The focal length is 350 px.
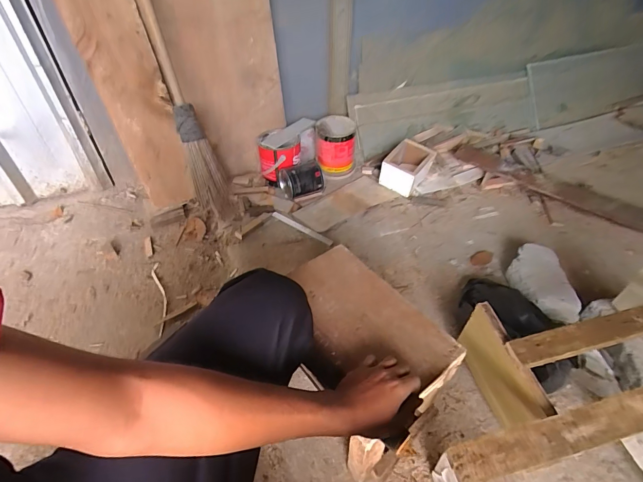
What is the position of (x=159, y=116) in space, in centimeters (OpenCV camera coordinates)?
(-50.0, -38.6, 107.9)

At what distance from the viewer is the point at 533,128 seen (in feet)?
5.16

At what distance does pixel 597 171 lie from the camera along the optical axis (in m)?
1.36

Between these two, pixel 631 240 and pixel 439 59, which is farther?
pixel 439 59

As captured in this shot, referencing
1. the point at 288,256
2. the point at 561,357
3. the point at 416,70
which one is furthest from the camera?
the point at 416,70

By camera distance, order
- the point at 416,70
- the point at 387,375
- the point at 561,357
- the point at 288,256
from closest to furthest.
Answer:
the point at 387,375, the point at 561,357, the point at 288,256, the point at 416,70

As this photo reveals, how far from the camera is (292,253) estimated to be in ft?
3.47

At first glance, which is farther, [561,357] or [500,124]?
[500,124]

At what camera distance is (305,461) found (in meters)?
0.65

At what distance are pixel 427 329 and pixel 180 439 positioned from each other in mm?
412

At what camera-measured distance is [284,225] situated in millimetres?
1114

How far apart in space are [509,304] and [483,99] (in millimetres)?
1059

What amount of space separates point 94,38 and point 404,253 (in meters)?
1.04

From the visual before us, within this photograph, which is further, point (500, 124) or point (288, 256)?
point (500, 124)

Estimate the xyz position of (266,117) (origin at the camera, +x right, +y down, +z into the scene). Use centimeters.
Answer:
(-20.0, -45.1, 127.7)

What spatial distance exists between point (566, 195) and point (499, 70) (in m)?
0.75

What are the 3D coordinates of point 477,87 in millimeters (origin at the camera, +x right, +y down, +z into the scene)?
(678, -670, 1518)

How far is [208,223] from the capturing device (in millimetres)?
1156

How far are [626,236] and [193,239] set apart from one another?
1.36 metres

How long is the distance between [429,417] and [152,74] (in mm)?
1130

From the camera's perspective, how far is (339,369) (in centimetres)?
54.9

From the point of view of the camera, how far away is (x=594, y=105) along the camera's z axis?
1.63 meters

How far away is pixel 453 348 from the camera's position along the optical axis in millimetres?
563
